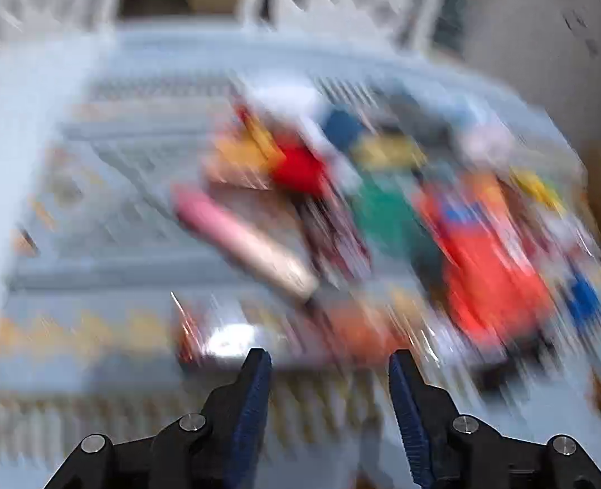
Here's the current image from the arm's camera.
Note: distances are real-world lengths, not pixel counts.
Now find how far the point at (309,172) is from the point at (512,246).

4.7 in.

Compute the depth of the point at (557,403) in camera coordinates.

6.2 in.

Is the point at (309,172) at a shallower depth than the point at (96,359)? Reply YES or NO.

NO.

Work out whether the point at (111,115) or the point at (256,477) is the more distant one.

The point at (111,115).

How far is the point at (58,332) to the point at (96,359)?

1.0 in.

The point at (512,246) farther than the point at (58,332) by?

1.1 in.

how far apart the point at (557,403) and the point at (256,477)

7.5 in.

